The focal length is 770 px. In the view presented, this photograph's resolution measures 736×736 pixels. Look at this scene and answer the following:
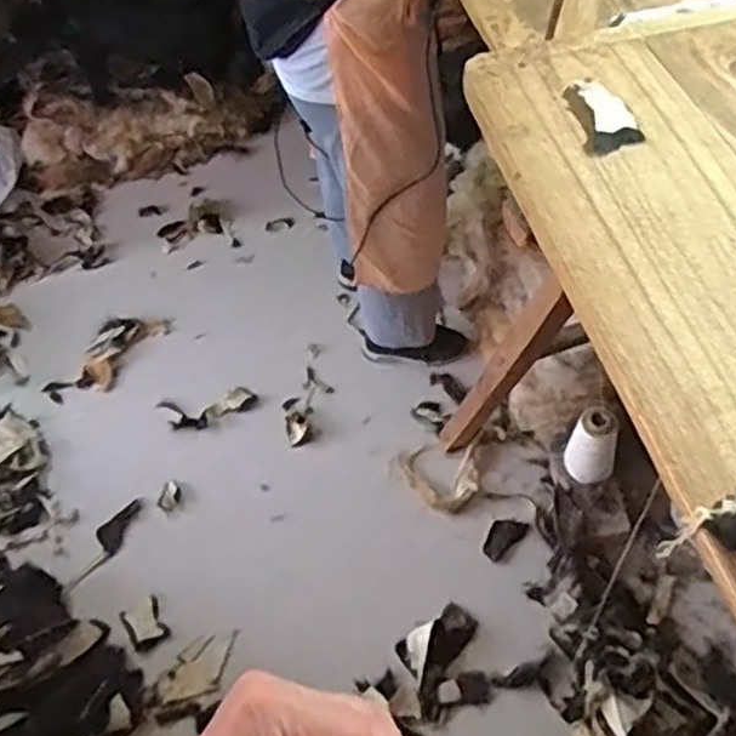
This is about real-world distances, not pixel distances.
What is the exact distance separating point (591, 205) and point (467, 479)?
3.241 ft

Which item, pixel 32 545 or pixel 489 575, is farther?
pixel 32 545

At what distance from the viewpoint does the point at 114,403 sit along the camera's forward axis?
70.03 inches

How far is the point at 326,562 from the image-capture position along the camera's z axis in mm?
1532

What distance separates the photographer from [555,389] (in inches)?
59.33

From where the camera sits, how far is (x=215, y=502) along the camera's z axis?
5.295ft

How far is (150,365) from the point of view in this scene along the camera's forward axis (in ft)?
5.987

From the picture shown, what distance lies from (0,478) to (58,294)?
1.643ft

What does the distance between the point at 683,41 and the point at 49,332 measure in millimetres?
1581

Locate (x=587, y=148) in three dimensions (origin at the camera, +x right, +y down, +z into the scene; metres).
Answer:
(0.203, -0.202, 0.686)

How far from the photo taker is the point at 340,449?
5.439 feet

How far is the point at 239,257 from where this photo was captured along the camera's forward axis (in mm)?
2014

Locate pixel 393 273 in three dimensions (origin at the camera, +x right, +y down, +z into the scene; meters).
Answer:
(0.051, -0.188, 1.516)

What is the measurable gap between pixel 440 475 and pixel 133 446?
2.160ft

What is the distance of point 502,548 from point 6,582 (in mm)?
909

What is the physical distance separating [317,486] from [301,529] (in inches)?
3.58

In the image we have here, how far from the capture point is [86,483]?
5.515 feet

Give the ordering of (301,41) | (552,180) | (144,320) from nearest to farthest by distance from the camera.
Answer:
(552,180), (301,41), (144,320)

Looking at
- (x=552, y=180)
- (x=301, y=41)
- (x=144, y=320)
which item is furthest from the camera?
(x=144, y=320)

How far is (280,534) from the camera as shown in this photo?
1.565m

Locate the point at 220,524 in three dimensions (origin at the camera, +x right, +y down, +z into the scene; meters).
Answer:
(-0.286, 0.299, 1.582)

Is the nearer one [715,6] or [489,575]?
[715,6]

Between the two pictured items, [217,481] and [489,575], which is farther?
[217,481]
